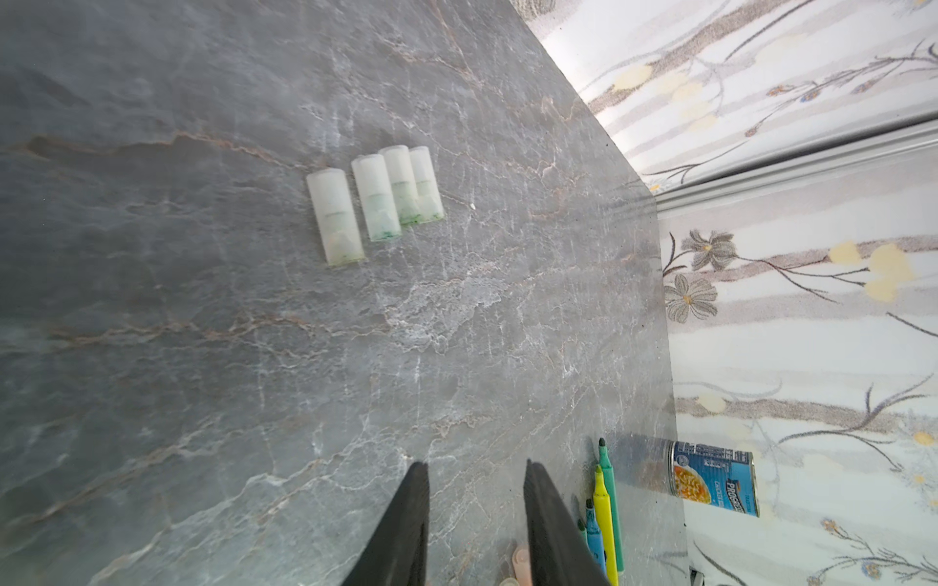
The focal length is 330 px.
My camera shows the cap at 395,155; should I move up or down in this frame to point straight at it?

Up

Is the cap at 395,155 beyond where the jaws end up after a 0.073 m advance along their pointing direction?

Yep

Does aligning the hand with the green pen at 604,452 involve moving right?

Yep

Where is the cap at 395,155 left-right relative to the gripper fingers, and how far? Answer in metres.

Left: 0.039 m

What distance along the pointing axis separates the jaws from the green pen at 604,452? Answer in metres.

About 0.163 m

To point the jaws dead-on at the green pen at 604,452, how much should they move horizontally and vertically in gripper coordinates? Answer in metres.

Right: 0.127 m, then down: 0.197 m

